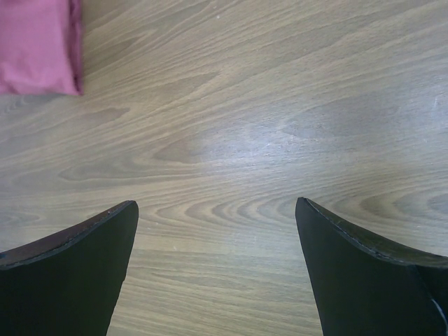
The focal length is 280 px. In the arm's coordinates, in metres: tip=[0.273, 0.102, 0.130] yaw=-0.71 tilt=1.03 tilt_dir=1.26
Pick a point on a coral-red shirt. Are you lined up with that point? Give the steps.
Coral-red shirt: at (38, 45)
Going straight down, the gripper lands at: (286, 195)
Error right in the picture ~ -0.334 m
Error up in the picture ~ 0.203 m
Picture right, in the arm's axes = (cos(yaw), sin(yaw)) = (cos(-0.71), sin(-0.71)) = (0.758, -0.652)
Picture up, in the arm's axes = (-sin(yaw), cos(yaw)) = (0.652, 0.758)
Move = error right * picture right + error up * picture up = -0.334 * (0.758, -0.652) + 0.203 * (0.652, 0.758) = (-0.121, 0.372) m
Goal = tip + move = (0.273, 0.102) + (-0.121, 0.372) = (0.152, 0.474) m
Length of the move = sqrt((-0.121)**2 + 0.372**2) = 0.391 m
Lined up (within 0.02 m)? 0.391 >= 0.02, so no
